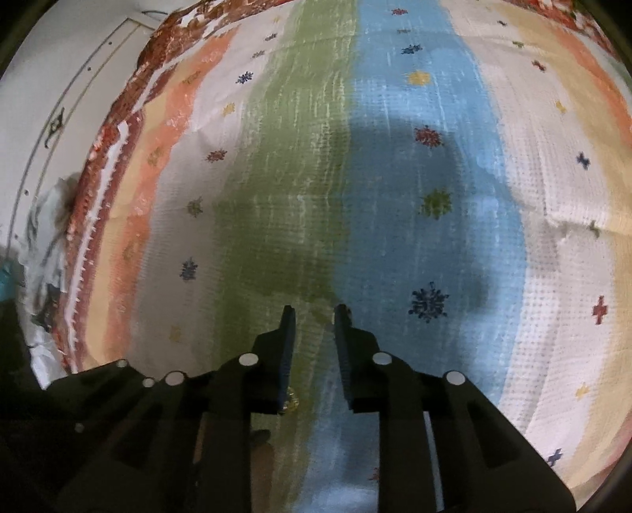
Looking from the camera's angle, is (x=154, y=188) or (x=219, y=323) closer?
(x=219, y=323)

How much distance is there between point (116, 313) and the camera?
22.7cm

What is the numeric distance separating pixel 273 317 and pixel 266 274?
30 mm

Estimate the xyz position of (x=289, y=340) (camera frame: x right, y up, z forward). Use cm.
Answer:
(-1.1, -3.6, 9.7)

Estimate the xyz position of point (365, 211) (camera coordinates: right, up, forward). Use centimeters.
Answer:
(3.1, 2.7, 14.6)

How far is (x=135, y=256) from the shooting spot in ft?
0.757

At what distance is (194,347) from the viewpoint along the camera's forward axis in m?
0.175

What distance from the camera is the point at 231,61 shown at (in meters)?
0.253

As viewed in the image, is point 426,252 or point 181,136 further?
point 181,136

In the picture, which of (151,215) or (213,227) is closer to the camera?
(213,227)

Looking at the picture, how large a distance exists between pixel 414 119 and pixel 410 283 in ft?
0.385

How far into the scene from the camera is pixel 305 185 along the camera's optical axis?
0.541 feet

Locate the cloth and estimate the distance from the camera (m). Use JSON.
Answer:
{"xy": [395, 158], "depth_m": 0.147}

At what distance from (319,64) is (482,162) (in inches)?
7.10

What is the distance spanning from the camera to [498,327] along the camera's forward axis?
0.106m

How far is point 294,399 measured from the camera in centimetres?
14.1

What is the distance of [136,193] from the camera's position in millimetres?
263
